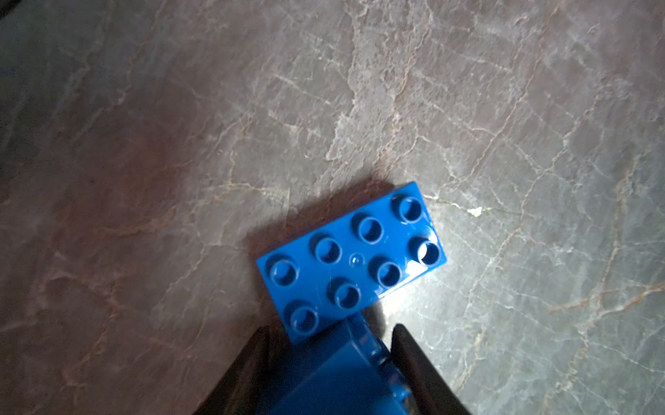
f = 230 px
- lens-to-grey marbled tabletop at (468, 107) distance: 110 mm.
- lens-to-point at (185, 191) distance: 95 mm.
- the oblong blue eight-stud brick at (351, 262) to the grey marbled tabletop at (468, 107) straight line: 89 mm.
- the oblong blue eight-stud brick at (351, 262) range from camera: 82 mm.
